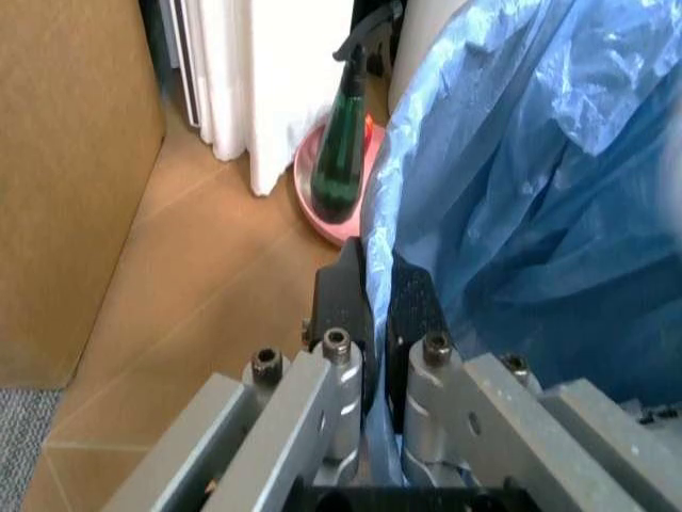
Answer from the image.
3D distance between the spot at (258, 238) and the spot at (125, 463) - 10.1in.
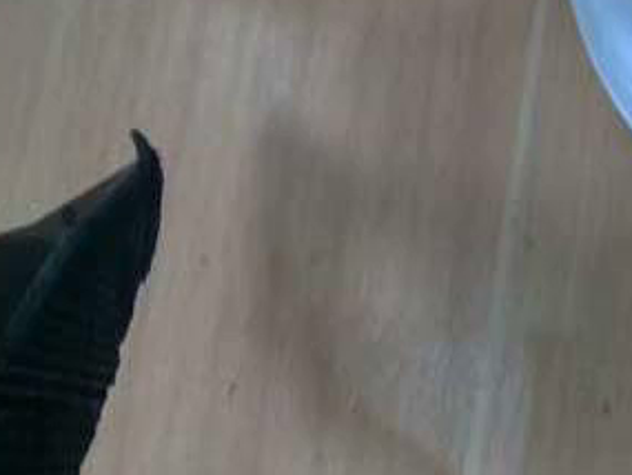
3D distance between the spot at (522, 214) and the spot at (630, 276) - 0.9in.
